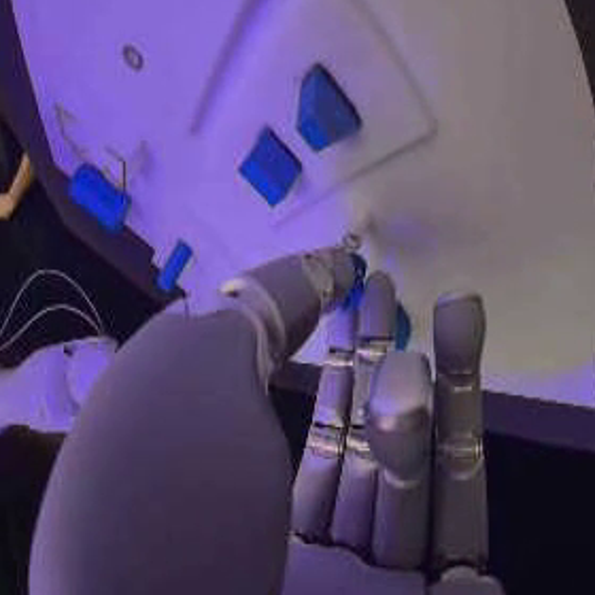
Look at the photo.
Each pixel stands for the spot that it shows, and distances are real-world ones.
point-to-point distance point 156,107–point 375,64	0.120 m
farther from lens, point 241,105 or point 375,64	point 241,105
point 256,234 depth value	0.202 m
viewer distance to point 353,117	0.102 m
depth of point 156,107	0.143 m
point 377,264 depth (from camera)	0.163 m
